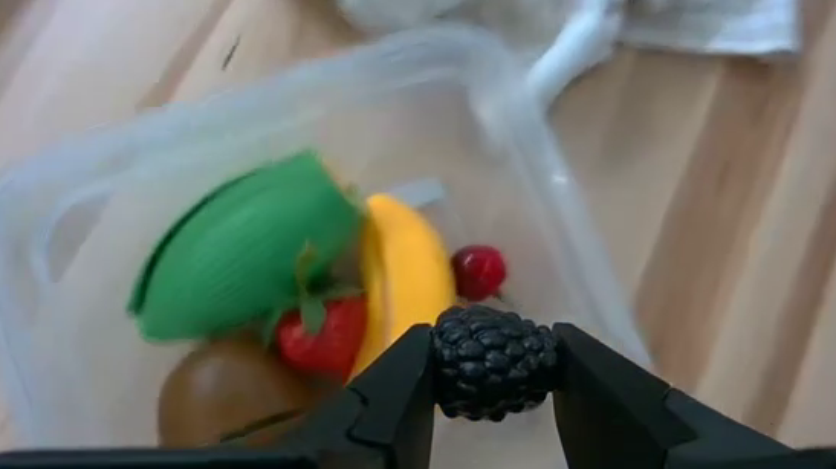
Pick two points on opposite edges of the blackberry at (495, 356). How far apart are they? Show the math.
Actual size ~ 2.1 cm
Edge pixels: (495, 309), (495, 420)
Apparent size = 420 - 309 = 111 px
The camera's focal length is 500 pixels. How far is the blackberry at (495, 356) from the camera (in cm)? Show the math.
Distance from the camera = focal length * actual size / apparent size = 500 * 2.1 / 111 = 9.5 cm
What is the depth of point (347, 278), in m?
0.183
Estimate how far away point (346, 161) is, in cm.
22.1
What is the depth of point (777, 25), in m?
0.244
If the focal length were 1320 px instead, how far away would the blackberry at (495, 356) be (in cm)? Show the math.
Distance from the camera = focal length * actual size / apparent size = 1320 * 2.1 / 111 = 25.0 cm
